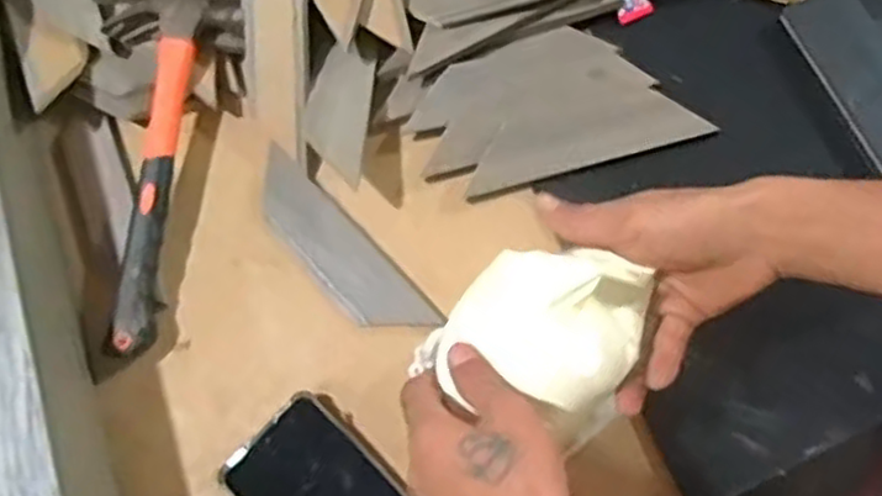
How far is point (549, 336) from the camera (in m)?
0.422
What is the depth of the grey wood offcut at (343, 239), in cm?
58.0
